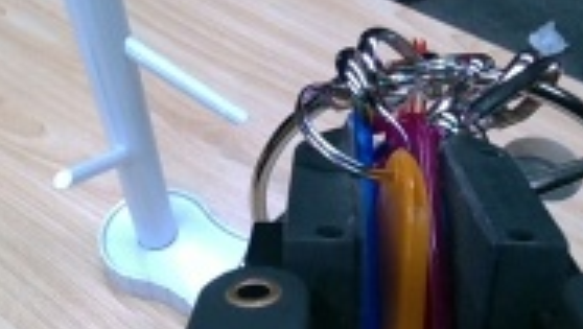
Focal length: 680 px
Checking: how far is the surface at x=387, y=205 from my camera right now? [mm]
96 millimetres

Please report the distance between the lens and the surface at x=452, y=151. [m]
0.103 metres

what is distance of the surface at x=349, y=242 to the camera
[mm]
80 millimetres

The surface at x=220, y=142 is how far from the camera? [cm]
41.3 centimetres

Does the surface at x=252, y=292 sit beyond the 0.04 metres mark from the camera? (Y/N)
Y

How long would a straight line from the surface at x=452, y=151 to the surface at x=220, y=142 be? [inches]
12.5 inches

